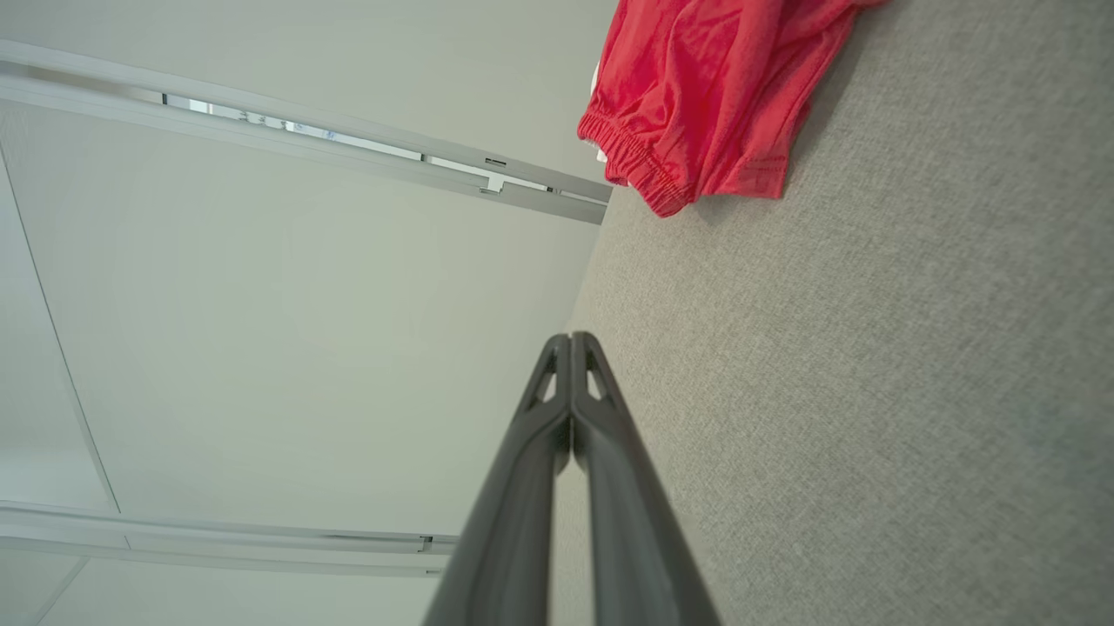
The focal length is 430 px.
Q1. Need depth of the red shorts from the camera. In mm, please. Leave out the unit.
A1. 207

